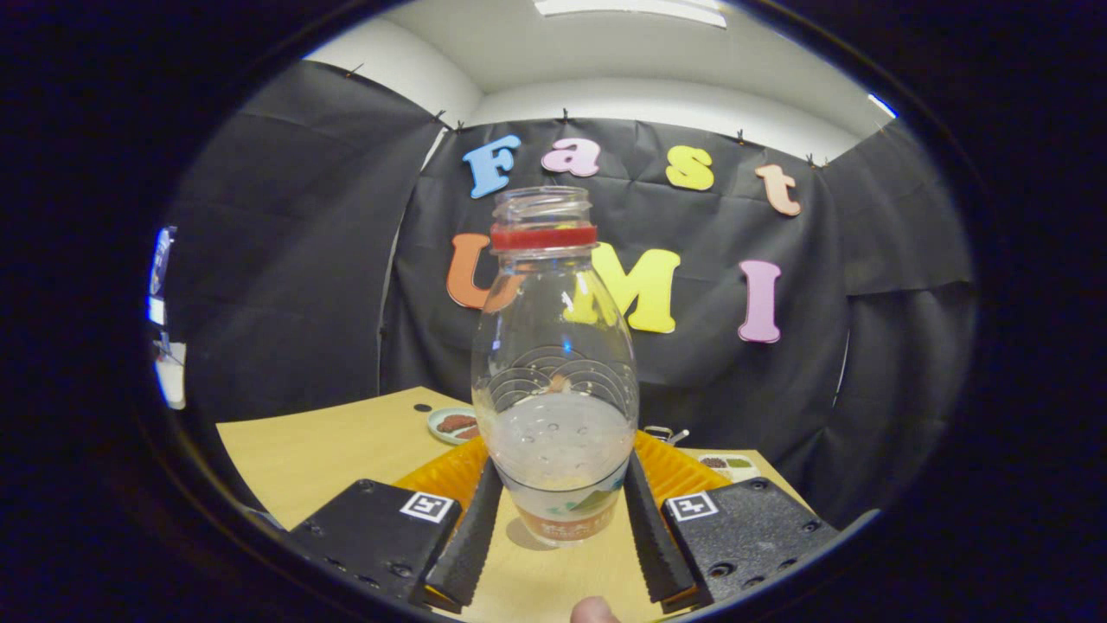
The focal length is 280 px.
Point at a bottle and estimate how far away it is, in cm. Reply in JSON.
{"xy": [555, 375], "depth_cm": 8.7}
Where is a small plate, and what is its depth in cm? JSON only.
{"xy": [439, 414], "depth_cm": 67.0}
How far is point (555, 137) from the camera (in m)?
1.010
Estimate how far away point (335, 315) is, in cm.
81.9
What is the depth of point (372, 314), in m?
0.975
